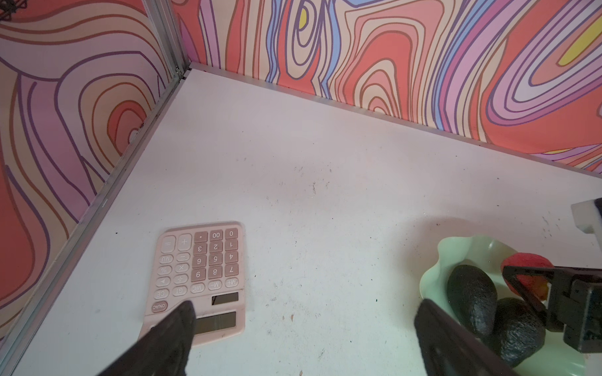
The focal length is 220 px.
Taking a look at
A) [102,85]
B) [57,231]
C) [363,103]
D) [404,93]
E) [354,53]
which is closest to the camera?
[57,231]

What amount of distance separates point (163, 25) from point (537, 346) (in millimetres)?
800

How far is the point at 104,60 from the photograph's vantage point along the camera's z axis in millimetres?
358

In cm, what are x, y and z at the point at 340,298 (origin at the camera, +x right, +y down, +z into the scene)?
(6.0, 15.7, 33.8)

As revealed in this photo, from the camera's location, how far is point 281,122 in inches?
18.44

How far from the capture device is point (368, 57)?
45.3 cm

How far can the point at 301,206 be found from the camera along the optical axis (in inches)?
15.50

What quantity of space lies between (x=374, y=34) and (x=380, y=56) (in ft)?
0.140

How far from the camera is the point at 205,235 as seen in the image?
0.334 meters

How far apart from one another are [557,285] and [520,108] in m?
0.408

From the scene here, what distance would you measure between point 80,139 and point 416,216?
575 millimetres

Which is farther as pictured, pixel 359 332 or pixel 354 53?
pixel 354 53

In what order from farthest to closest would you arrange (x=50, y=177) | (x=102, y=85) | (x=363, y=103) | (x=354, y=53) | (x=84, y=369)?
1. (x=363, y=103)
2. (x=354, y=53)
3. (x=102, y=85)
4. (x=50, y=177)
5. (x=84, y=369)

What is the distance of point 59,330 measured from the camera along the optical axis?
27.6cm

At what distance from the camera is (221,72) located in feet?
1.713

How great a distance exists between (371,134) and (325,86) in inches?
5.93

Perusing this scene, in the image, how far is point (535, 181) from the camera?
19.99 inches

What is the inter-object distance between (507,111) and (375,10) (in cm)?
37.2

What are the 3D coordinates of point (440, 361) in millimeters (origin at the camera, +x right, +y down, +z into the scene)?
(51, 59, 80)

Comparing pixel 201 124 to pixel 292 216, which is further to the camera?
pixel 201 124

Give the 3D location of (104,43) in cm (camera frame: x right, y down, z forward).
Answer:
(-30.6, -21.1, 35.1)

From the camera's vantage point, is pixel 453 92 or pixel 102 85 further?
pixel 453 92

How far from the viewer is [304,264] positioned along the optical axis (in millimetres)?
352
